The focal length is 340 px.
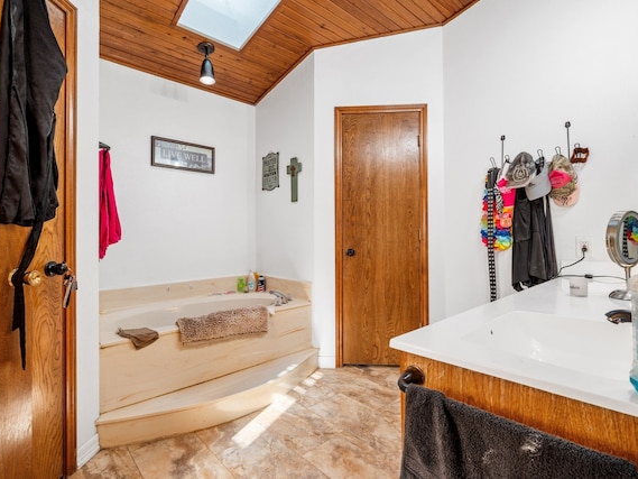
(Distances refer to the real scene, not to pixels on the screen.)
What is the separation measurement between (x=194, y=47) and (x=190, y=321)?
7.05 ft

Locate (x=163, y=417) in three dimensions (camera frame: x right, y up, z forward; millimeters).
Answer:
(-821, -937, 1736)

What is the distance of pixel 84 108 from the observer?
155 centimetres

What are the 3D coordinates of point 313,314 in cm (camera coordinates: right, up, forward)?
(-5, -63, 281)

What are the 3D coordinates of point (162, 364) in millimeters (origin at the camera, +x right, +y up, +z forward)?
(-933, -738, 1959)

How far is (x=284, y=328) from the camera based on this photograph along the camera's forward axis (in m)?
2.62

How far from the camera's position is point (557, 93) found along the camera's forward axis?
6.40 feet

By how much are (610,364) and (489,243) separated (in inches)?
51.4

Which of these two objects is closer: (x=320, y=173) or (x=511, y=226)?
(x=511, y=226)

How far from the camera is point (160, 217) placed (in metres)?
2.99

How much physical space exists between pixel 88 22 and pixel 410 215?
2291 millimetres

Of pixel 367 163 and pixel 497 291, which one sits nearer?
pixel 497 291

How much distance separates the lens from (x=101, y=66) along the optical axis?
2676mm

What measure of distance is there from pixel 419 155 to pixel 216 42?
1.83 meters

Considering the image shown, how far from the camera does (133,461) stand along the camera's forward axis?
1549 millimetres

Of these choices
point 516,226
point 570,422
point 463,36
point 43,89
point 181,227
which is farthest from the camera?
point 181,227

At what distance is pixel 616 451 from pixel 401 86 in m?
2.62

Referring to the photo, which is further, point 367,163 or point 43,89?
point 367,163

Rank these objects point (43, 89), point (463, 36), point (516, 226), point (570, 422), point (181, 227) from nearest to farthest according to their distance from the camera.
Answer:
point (570, 422), point (43, 89), point (516, 226), point (463, 36), point (181, 227)

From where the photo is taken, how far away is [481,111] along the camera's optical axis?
2323 millimetres

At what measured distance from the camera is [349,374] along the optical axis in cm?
258

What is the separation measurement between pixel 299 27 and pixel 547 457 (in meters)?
2.79

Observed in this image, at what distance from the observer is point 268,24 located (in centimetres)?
244
